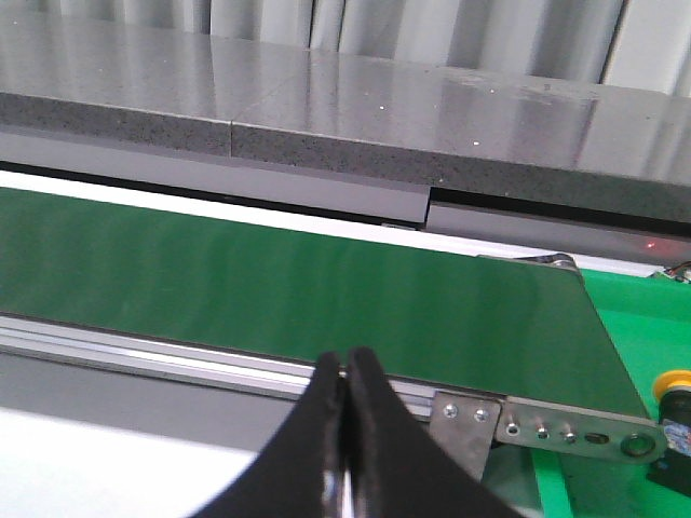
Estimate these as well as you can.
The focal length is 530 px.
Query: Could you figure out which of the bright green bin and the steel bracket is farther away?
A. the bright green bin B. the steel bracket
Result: A
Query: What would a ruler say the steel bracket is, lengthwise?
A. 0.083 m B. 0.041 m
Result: A
